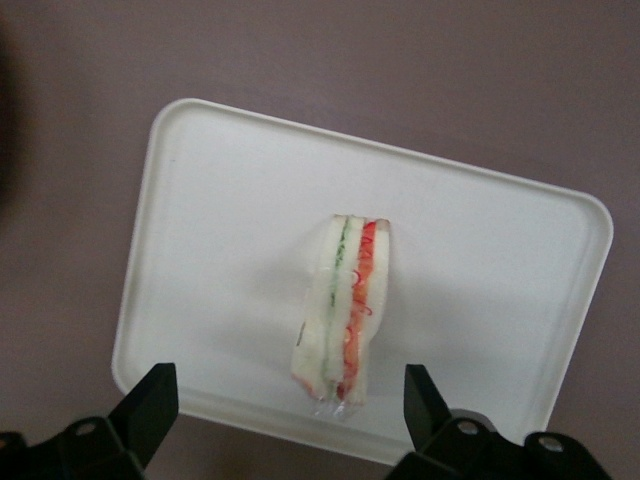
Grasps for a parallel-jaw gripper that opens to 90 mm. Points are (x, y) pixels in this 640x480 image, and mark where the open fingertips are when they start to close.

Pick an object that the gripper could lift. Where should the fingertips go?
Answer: [[295, 295], [393, 315]]

